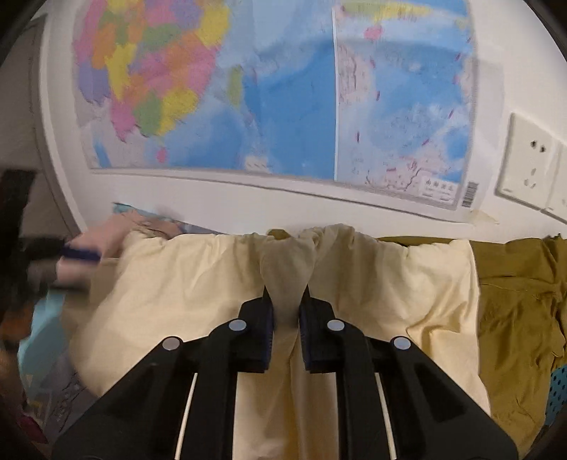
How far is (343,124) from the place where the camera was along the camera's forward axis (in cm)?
17.9

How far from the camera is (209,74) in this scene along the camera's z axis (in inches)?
7.61

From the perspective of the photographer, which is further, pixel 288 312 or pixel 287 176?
pixel 287 176

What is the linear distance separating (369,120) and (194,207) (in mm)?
290

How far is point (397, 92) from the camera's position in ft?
0.460

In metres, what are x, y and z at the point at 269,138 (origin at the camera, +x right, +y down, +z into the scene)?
(-0.016, -0.096, 0.218)

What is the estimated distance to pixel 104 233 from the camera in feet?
1.183

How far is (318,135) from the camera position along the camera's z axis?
19.5cm

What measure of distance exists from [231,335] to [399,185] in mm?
193

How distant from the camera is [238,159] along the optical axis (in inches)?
9.86

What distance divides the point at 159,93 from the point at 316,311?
332 millimetres

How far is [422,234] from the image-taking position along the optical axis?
202mm

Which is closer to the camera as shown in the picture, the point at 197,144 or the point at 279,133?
the point at 279,133

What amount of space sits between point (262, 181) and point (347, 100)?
13.5 cm

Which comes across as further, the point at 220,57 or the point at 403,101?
the point at 220,57

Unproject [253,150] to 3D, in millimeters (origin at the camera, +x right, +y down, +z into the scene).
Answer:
(-35, -88, 235)

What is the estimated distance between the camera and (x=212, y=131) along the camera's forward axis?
0.240 m
